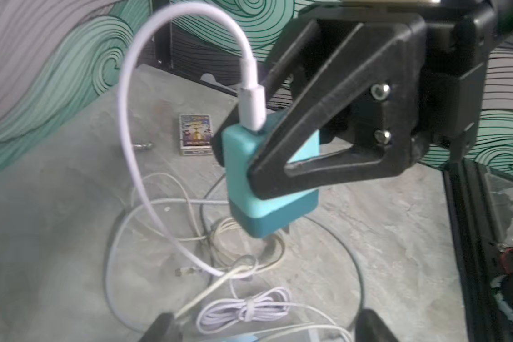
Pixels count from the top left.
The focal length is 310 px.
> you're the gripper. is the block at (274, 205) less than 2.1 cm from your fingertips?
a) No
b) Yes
a) No
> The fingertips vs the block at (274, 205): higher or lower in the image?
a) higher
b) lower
b) lower
